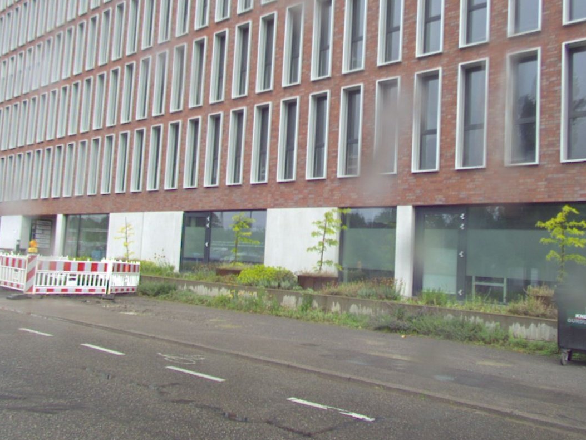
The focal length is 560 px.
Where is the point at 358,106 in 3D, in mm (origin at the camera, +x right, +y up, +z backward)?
(2077, 3502, -17530)

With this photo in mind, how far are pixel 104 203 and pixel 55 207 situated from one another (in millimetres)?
5300

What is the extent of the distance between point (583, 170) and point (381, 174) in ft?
18.3

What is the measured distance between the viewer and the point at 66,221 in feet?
100

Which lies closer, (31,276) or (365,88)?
(31,276)

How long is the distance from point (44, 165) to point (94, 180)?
5583 millimetres

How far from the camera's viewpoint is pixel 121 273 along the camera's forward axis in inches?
685

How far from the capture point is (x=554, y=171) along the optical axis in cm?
1376

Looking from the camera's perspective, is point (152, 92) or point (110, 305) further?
point (152, 92)

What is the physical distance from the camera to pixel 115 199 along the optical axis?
88.4 ft

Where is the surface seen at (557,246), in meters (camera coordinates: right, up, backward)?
(6.48, -0.63, -13.75)

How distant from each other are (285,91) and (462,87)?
6.71 meters

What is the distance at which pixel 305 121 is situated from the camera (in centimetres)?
1927

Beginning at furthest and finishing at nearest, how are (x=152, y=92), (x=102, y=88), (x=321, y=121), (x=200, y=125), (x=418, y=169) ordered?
(x=102, y=88) > (x=152, y=92) > (x=200, y=125) > (x=321, y=121) > (x=418, y=169)

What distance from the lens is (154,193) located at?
2465 cm

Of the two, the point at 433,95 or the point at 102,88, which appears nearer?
the point at 433,95

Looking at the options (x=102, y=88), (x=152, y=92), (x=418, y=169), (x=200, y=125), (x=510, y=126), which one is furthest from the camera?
(x=102, y=88)

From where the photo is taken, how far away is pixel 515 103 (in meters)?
14.8

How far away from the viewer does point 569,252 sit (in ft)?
38.4

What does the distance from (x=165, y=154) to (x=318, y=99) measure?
27.6ft

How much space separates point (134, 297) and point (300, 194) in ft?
21.1

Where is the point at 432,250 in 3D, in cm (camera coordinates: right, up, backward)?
(396, -84, -1591)

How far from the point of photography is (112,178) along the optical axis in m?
27.2
